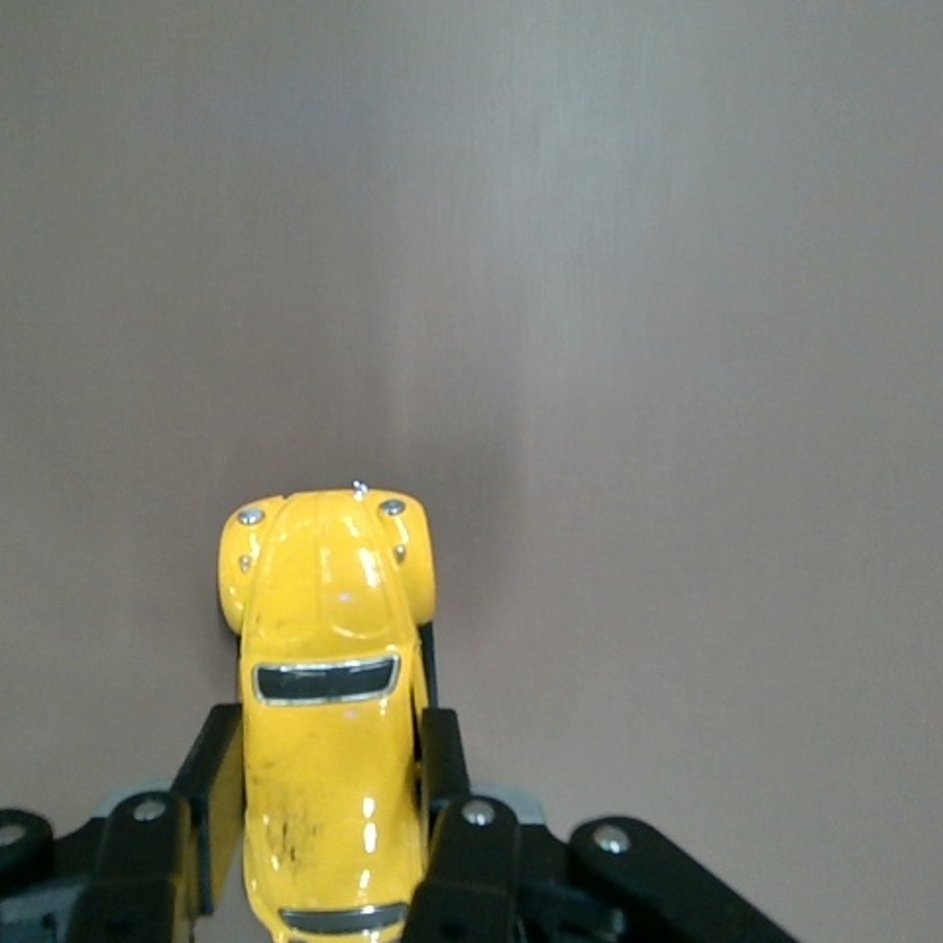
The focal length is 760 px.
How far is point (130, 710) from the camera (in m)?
0.18
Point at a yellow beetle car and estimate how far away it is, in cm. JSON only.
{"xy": [325, 570], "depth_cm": 15.3}
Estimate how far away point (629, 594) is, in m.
0.18
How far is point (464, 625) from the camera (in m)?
0.18
